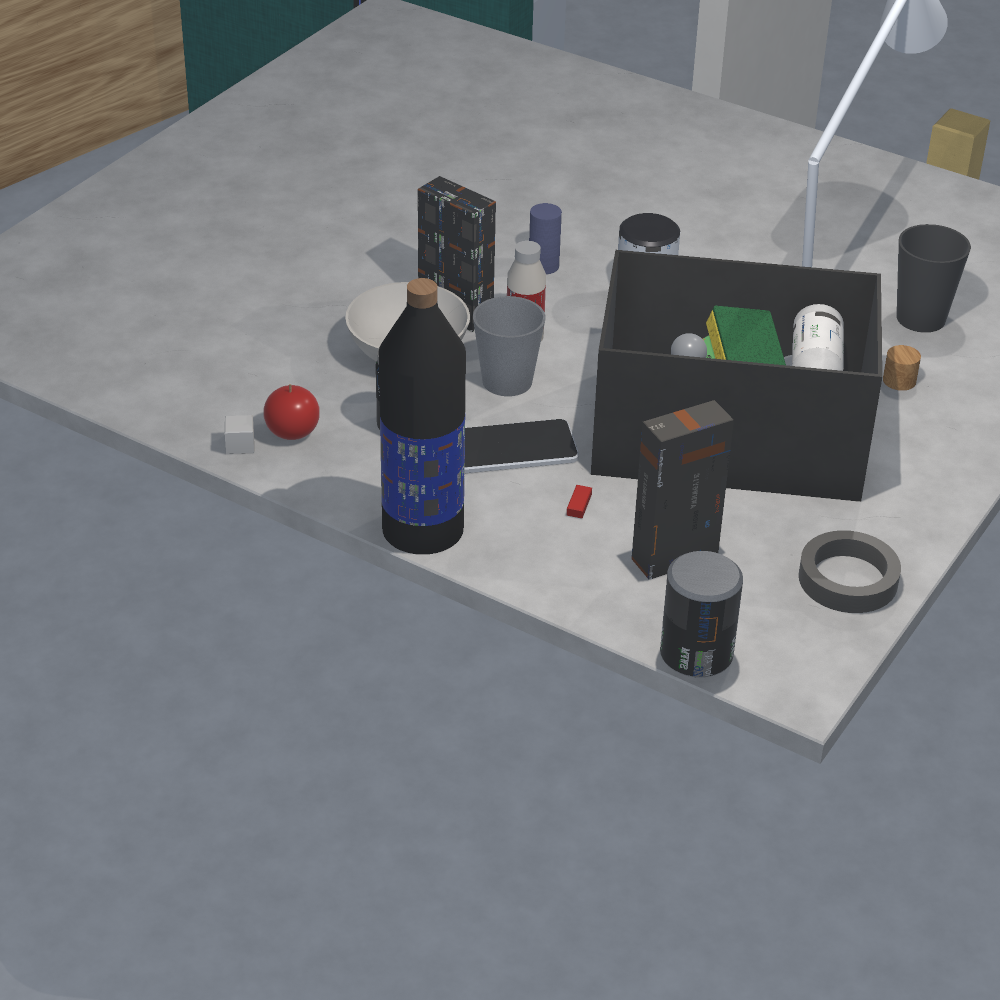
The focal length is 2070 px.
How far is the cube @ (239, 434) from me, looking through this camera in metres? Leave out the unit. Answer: 2.31
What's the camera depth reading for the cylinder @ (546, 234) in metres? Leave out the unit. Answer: 2.58
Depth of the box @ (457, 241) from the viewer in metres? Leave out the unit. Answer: 2.45
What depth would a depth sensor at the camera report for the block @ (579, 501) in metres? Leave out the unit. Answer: 2.25
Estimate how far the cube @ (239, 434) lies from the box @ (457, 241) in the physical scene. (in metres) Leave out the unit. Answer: 0.37
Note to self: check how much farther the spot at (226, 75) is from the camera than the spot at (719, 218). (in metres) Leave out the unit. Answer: 1.40
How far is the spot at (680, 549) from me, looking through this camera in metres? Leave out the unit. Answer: 2.17
